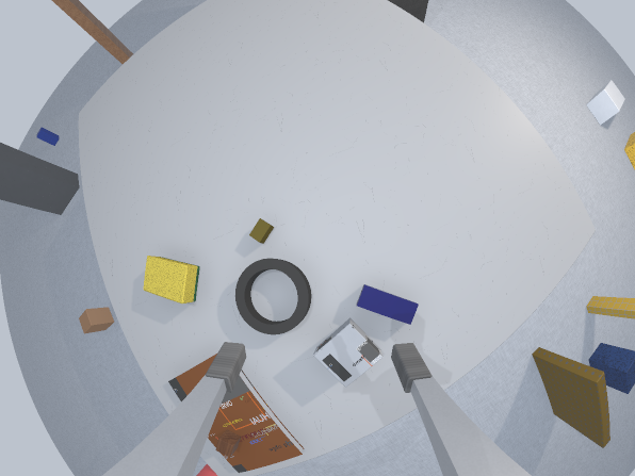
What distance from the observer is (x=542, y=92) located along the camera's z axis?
41.15 inches

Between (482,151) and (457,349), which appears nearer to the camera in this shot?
(457,349)

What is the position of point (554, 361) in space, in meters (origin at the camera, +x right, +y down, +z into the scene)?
(1.085, 0.568, 0.720)

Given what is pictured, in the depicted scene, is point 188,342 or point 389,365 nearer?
point 389,365

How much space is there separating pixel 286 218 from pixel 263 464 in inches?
16.45

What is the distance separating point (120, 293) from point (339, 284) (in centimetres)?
42.8

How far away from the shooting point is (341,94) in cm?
38.6

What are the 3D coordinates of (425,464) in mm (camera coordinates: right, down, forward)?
(571, 1203, 899)

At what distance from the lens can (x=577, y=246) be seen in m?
0.294

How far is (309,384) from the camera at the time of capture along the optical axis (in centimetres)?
33.5

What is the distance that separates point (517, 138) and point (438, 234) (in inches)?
9.78

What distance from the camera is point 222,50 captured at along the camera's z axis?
0.444 meters

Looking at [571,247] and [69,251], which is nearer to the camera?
[571,247]

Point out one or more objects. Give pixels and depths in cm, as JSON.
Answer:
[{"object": "book", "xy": [244, 422], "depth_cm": 32.3}, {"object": "block", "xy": [387, 305], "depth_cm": 31.6}, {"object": "box", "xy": [347, 353], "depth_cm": 29.7}, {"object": "sponge", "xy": [172, 279], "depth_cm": 34.6}]

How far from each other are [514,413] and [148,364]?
1.626 meters

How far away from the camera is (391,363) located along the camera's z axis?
324mm

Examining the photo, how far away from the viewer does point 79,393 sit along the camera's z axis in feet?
4.086

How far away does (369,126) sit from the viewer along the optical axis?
1.219 ft
